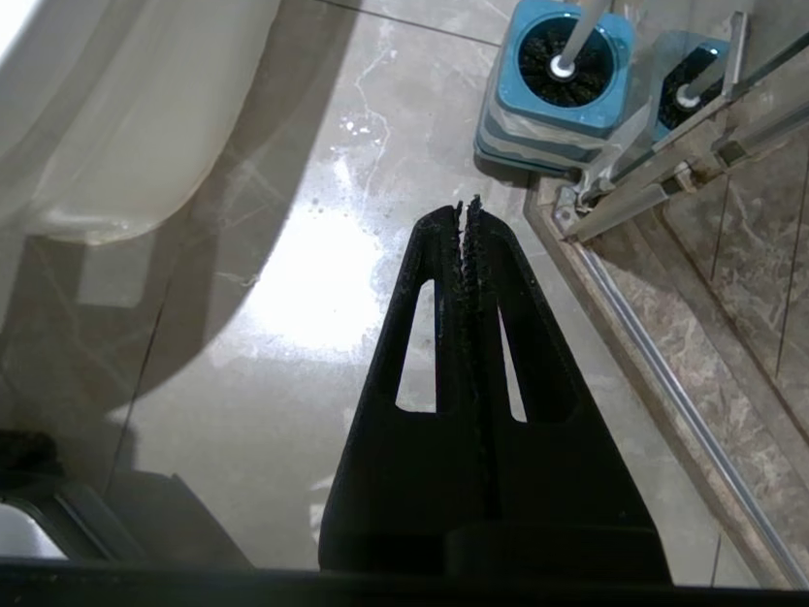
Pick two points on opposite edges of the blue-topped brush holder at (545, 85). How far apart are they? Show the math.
Physical span: about 10.8 cm
Endpoints: (491, 72), (623, 105)
Apparent span = sqrt((623 - 491)^2 + (105 - 72)^2) = 136 px
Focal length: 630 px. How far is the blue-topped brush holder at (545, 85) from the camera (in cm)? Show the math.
Distance = focal length * physical span / apparent span = 630 * 10.8 / 136 = 50.0 cm
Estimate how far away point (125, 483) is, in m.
0.606
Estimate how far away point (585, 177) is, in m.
0.584
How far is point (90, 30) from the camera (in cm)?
30.2
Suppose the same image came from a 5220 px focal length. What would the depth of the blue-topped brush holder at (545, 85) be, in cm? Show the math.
Distance = focal length * physical span / apparent span = 5220 * 10.8 / 136 = 414.5 cm
